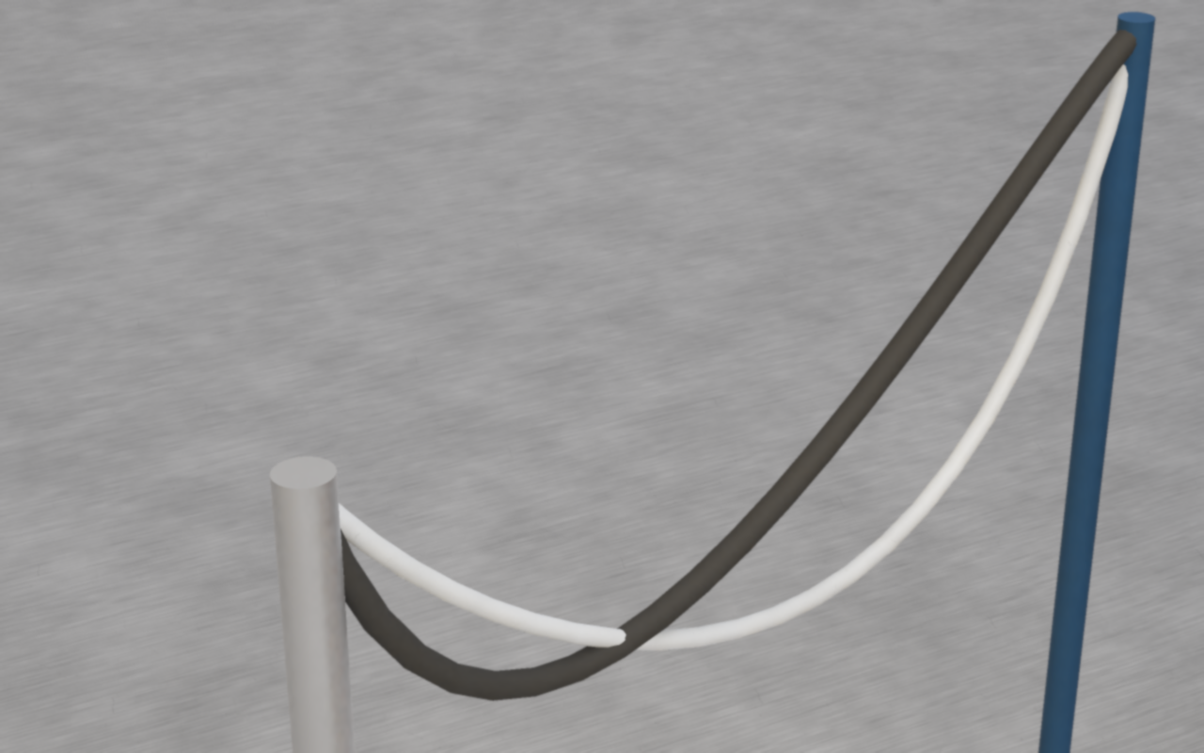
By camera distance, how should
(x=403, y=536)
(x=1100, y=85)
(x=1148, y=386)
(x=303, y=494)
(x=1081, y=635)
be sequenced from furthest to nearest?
(x=1148, y=386) > (x=403, y=536) > (x=1081, y=635) > (x=1100, y=85) > (x=303, y=494)

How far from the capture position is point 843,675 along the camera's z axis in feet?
3.864

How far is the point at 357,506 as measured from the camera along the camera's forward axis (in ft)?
4.409

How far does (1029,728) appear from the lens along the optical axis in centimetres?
113.3

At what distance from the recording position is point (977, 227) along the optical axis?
2.669 feet

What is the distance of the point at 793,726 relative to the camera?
1136mm

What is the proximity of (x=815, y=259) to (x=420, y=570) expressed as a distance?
1055mm

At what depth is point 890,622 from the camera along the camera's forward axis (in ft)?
4.018

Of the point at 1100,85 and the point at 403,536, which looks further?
the point at 403,536

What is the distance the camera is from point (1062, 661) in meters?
0.961

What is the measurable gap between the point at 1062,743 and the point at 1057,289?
23.9 centimetres

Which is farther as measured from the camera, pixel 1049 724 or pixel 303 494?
pixel 1049 724

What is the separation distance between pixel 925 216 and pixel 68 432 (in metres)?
0.727

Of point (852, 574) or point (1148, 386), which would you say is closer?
point (852, 574)

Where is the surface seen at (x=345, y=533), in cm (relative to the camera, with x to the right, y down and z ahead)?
(-7.7, 4.7, 64.4)

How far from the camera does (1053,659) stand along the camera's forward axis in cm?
96.4

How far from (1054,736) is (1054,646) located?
0.156 ft

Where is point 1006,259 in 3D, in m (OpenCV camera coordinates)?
(0.318, -0.092, 1.688)

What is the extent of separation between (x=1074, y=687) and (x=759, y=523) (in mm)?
262

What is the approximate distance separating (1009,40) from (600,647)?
1566mm

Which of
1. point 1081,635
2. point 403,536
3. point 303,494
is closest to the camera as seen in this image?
point 303,494

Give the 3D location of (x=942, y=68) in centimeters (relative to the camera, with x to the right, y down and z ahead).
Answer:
(33.4, -30.2, 210.9)

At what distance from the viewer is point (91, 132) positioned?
6.405 feet
